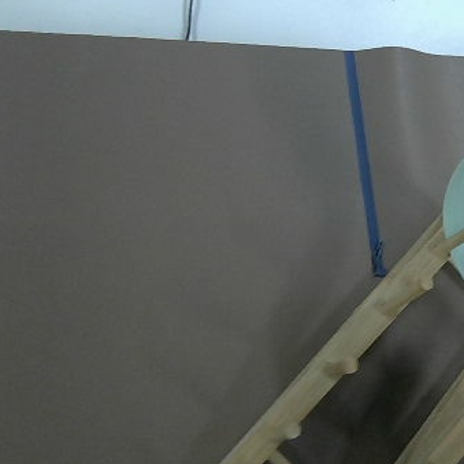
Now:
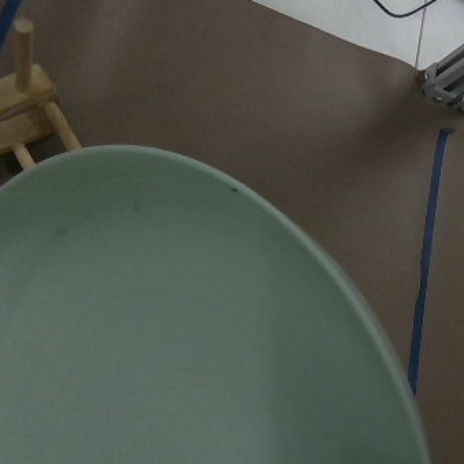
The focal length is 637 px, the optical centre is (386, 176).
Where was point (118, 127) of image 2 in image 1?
out of view
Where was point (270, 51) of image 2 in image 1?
out of view
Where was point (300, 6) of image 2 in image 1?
out of view
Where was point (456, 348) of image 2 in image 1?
out of view
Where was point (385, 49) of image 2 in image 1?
out of view
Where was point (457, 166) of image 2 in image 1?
out of view
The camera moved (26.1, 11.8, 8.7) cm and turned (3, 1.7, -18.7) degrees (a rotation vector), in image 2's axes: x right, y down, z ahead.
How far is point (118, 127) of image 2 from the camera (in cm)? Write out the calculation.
Same point in image 1: out of view, so can't triangulate
Depth ≈ 51.1 cm
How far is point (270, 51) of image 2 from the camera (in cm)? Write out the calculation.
Same point in image 1: out of view, so can't triangulate
Depth ≈ 59.2 cm
